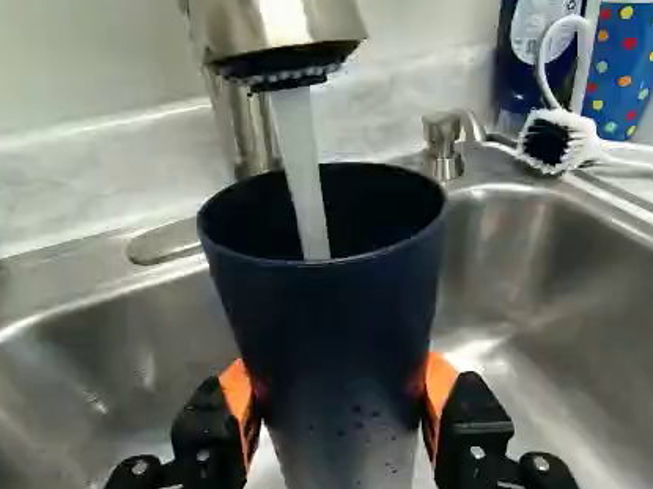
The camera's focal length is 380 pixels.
How far back from the lens is point column 477, row 475 (millimeters)?
=> Around 106 millimeters.
Locate a white brush and estimate the distance from the camera (millimeters).
=> column 575, row 142, 360 millimeters
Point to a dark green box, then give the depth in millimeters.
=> I'd need a view that shows the dark green box, and this one doesn't.
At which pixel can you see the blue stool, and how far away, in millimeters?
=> I can't tell, because I don't see any blue stool.
Does this frame include the dotted blue cup? Write 1 for yes and 0 for no.
=> 1
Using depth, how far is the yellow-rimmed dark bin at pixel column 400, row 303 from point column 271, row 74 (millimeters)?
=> I can't find the yellow-rimmed dark bin in this picture.
